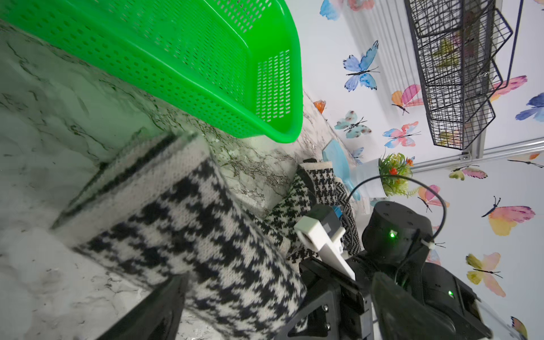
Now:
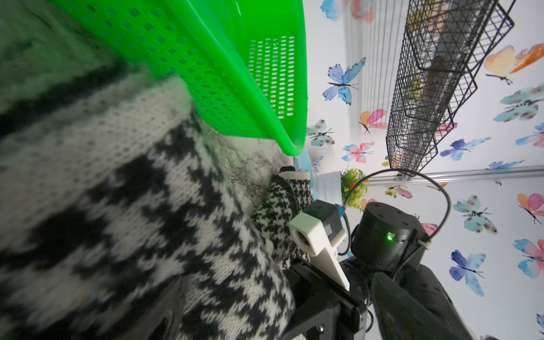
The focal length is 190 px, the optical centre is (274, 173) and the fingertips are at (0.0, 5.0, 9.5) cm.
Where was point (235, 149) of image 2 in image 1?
[252, 148]
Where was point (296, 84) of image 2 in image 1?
[292, 87]
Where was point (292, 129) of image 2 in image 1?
[289, 124]
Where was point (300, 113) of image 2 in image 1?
[295, 109]
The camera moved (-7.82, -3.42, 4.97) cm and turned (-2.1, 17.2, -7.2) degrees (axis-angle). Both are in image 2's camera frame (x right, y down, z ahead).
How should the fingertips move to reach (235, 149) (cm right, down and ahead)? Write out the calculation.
Match in image 1: (252, 148)
Lens distortion: small
With the camera's turn undone = (252, 148) rotated by (2.1, -17.2, 7.2) degrees = (194, 132)
Disparity in x = 194 - 235 = -41 px
Pixels from centre = 194 - 274 = -80 px
Depth = (focal length * move right - pixels from centre * move ahead) / disparity = (190 * (-7.82) - (-80) * 4.97) / (-41) = (-1485.8 - (-397.6)) / (-41) = -1088.2 / (-41) = 26.5 cm
Right of the camera ≈ -5.5 cm
Down from the camera ≈ -3.1 cm
Offset = (right, down, depth) - fingertips = (-5.5, -3.1, 26.5) - (0.0, 5.0, 9.5) = (-5.5, -8.1, 17.0) cm
If I closed now, would that point be between the fingertips? no
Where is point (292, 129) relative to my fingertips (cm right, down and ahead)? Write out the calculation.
Match in image 1: (289, 124)
Lens distortion: small
With the camera's turn undone = (289, 124) rotated by (2.1, -17.2, 7.2) degrees = (238, 114)
Disparity in x = 238 - 292 = -54 px
Pixels from centre = 238 - 274 = -36 px
Depth = (focal length * move right - pixels from centre * move ahead) / disparity = (190 * (-7.82) - (-36) * 4.97) / (-54) = (-1485.8 - (-178.92)) / (-54) = -1306.88 / (-54) = 24.2 cm
Right of the camera ≈ 2.3 cm
Down from the camera ≈ -5.2 cm
Offset = (right, down, depth) - fingertips = (2.3, -5.2, 24.2) - (0.0, 5.0, 9.5) = (2.3, -10.2, 14.7) cm
If I closed now, would that point be between the fingertips? no
